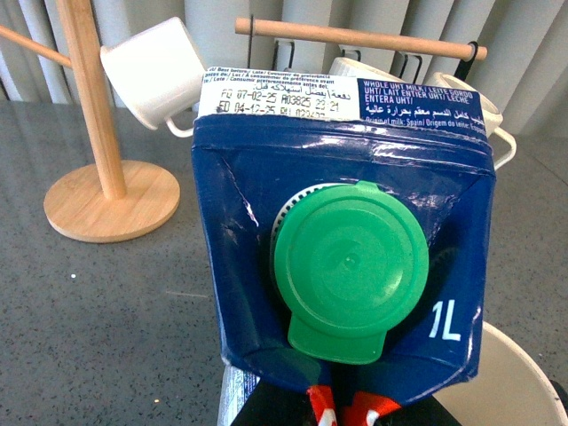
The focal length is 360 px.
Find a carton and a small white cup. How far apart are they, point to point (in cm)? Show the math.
Carton: at (343, 133), depth ~ 7.6 cm
Small white cup: at (154, 71), depth ~ 27.0 cm
Gap in the image plane ~ 14.6 cm
Depth gap = 27.0 - 7.6 = 19.4 cm
Straight-line distance = sqrt(gap in the image plane**2 + depth gap**2) = sqrt(14.6**2 + 19.4**2) = 24.3 cm
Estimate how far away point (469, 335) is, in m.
0.07
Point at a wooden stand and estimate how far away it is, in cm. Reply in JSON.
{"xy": [92, 116], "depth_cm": 29.7}
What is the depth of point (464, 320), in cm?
6.8
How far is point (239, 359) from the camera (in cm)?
6.6
